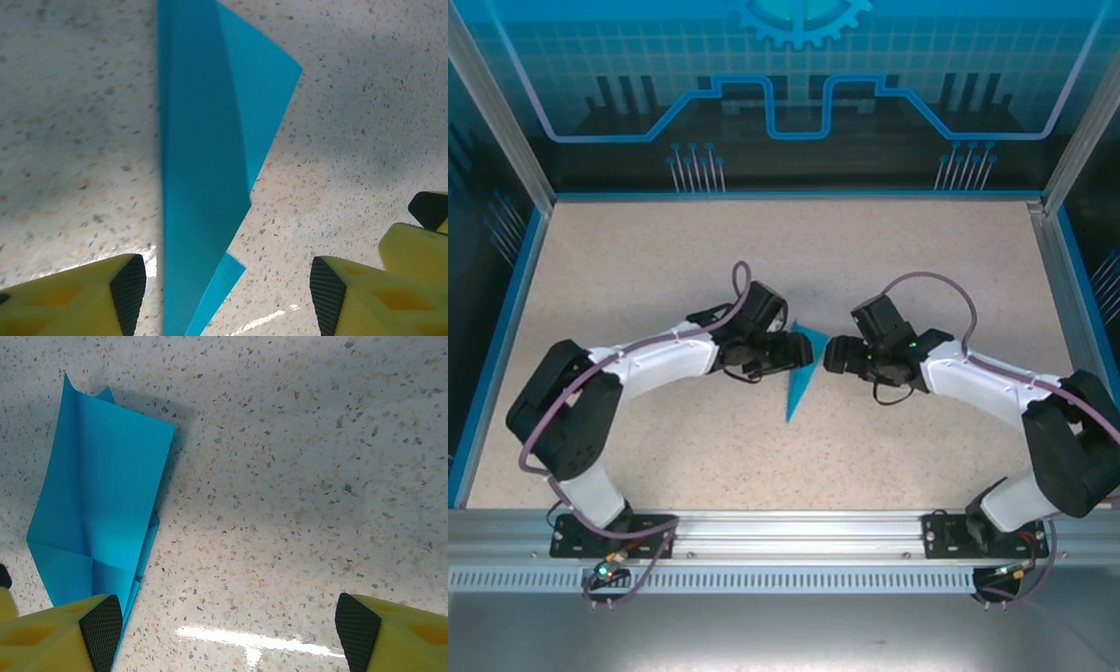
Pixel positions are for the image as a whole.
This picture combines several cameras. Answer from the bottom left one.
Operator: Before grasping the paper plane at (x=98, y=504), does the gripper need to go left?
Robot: Yes.
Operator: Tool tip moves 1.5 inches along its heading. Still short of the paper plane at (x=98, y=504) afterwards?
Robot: Yes.
